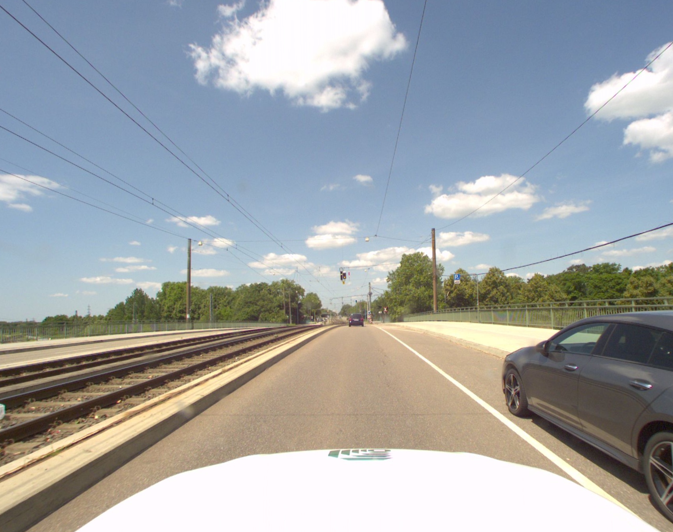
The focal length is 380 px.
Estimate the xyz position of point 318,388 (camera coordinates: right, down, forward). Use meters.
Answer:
(-0.32, 2.31, 7.20)

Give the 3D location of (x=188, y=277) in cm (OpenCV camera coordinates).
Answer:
(-1837, 151, 4911)

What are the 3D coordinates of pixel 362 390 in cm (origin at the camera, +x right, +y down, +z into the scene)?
(49, 226, 687)

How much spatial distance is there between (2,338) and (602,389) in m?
29.8

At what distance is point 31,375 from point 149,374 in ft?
7.23

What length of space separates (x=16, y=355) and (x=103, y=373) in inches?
465

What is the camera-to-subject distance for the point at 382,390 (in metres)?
6.77

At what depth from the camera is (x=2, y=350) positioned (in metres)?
18.4

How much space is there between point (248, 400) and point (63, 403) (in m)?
2.78

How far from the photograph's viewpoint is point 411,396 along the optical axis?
6.19 metres

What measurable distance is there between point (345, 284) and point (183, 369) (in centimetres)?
3820

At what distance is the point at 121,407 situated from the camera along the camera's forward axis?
5.67m

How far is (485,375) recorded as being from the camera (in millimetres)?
7942

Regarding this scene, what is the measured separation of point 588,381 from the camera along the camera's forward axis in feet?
11.3

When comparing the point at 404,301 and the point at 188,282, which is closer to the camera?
the point at 188,282

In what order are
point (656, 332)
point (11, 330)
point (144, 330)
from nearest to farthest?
point (656, 332) < point (11, 330) < point (144, 330)

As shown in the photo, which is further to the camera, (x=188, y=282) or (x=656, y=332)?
(x=188, y=282)

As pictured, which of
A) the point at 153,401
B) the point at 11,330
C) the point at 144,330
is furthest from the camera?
the point at 144,330

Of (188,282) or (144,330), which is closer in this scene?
(144,330)

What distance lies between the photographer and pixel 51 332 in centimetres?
2680

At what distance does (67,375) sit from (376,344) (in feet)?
35.2

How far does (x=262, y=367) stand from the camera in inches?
369

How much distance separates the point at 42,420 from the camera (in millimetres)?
4570
